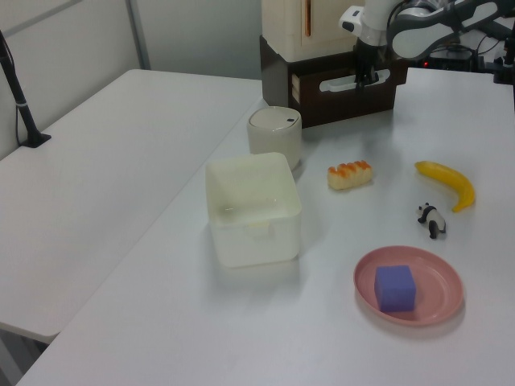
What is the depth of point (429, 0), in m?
1.03
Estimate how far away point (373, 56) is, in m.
1.19
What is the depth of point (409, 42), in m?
1.00
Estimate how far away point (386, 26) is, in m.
1.11
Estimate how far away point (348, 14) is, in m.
1.17
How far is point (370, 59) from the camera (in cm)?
120.2
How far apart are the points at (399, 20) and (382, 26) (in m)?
0.10
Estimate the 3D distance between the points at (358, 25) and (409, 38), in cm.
17.8
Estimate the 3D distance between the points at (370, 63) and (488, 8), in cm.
33.7
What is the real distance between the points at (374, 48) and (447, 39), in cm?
21.6
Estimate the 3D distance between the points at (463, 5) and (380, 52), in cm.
27.7
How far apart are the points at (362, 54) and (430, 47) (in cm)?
21.7
